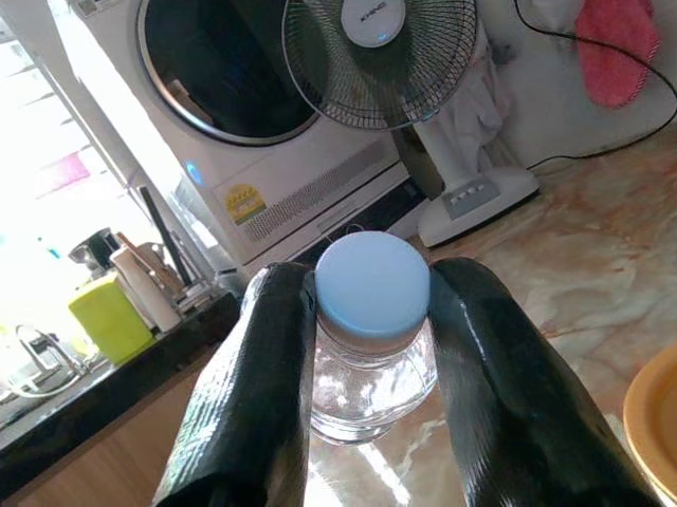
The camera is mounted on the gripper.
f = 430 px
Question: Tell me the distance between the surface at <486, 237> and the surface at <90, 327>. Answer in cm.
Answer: My estimate is 93.5 centimetres.

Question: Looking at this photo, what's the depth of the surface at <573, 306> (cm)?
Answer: The depth is 39.1 centimetres.

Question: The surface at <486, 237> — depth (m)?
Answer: Its depth is about 0.712 metres.

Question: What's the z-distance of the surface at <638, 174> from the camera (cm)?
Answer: It's 58.7 centimetres away.

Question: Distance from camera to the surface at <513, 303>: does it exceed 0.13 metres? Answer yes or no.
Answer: no

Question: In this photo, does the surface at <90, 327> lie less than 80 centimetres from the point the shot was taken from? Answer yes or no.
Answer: no

